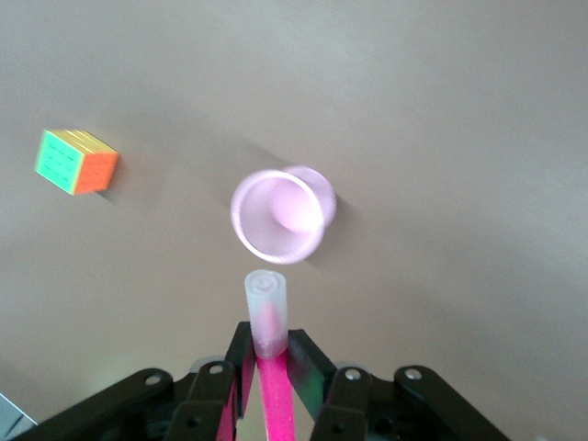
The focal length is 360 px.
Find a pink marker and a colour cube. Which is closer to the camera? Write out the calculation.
Pink marker: at (268, 359), depth ≈ 14.7 cm
Colour cube: at (78, 163), depth ≈ 43.7 cm
Comparison: 14.7 < 43.7
Answer: pink marker
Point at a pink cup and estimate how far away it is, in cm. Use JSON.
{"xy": [277, 214], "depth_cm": 43.6}
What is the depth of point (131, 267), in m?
0.53
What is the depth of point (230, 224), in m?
0.47
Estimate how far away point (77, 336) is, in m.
0.59
